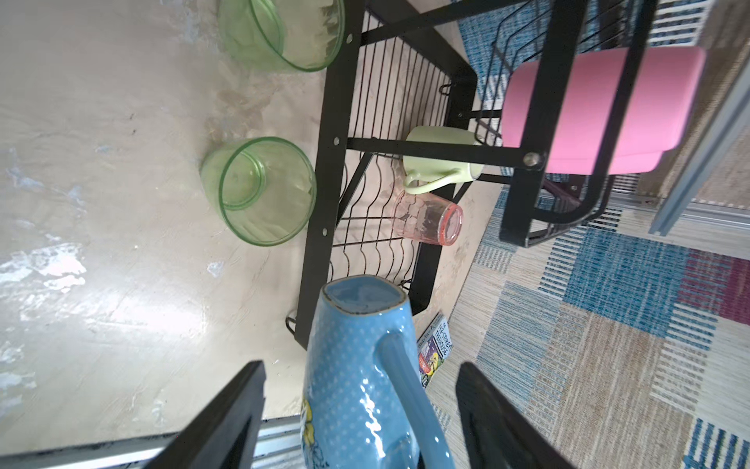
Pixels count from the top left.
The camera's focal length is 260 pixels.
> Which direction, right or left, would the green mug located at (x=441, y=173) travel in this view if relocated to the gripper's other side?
Left.
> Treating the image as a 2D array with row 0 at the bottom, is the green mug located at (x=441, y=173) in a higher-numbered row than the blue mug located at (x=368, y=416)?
Yes.
